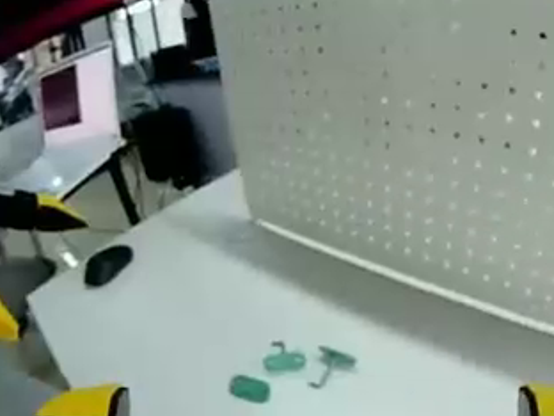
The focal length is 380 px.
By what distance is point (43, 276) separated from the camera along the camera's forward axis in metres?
1.198

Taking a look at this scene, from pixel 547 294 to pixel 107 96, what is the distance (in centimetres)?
91.1

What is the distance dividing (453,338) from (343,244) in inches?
7.82

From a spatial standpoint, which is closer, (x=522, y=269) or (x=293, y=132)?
(x=522, y=269)

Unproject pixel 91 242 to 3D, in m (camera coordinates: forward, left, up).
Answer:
(2.443, 1.326, -0.236)

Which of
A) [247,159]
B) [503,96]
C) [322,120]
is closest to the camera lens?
[503,96]

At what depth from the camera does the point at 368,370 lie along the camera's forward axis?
0.349 m

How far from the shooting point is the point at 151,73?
2856 mm

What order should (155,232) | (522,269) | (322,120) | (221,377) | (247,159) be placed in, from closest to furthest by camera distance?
(522,269)
(221,377)
(322,120)
(247,159)
(155,232)

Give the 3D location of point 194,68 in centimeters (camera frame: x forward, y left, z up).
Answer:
(280.0, 67.4, 109.8)

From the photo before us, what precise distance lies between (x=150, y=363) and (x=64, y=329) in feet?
0.587

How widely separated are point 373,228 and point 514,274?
179 mm

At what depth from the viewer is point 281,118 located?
477 millimetres

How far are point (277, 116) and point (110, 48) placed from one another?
544 mm

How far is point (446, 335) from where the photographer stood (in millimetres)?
364

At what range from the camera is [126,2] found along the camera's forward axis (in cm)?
61.2

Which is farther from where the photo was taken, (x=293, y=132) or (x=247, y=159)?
(x=247, y=159)

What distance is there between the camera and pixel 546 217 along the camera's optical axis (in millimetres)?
283

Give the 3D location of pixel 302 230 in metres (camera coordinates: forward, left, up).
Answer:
(0.553, -0.038, -0.033)

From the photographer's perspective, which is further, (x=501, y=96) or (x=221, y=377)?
(x=221, y=377)

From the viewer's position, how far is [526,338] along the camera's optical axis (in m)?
0.325

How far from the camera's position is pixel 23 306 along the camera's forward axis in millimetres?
1065

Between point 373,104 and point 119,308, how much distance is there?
434 mm
